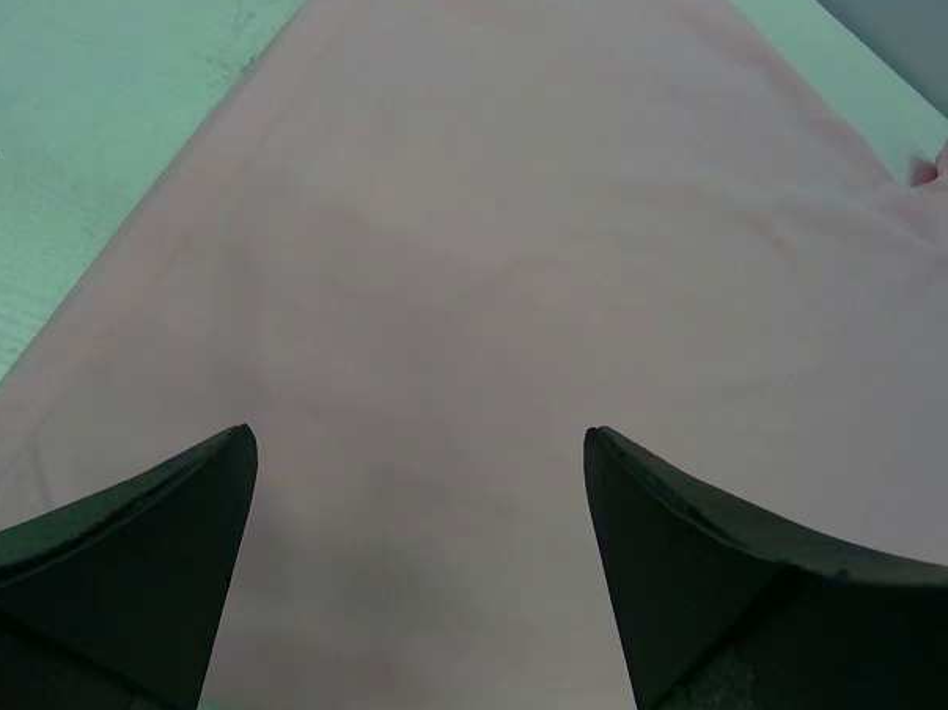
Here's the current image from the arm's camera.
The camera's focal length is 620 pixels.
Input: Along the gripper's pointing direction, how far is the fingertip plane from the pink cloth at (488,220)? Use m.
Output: Around 0.149 m forward.
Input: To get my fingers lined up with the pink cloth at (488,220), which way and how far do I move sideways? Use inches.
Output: I'd say 0.9 in to the right.
